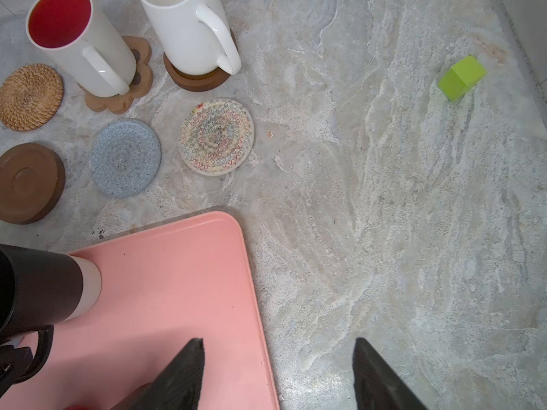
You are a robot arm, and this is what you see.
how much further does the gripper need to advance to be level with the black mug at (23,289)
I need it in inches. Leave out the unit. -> 3.8
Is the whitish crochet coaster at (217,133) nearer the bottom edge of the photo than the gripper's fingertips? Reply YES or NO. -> NO
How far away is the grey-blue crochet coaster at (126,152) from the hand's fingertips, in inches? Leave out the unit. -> 13.3
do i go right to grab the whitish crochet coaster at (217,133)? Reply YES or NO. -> NO
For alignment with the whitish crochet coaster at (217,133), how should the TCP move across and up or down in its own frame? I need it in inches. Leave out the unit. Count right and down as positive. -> [-2.9, -1.8]
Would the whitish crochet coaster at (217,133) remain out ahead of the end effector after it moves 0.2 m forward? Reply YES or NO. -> YES
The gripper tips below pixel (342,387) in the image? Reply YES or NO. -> NO
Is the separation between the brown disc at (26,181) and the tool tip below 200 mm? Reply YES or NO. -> NO
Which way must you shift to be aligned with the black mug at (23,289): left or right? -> left
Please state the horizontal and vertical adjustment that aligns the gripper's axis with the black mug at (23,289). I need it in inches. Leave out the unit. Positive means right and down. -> [-8.6, 2.1]
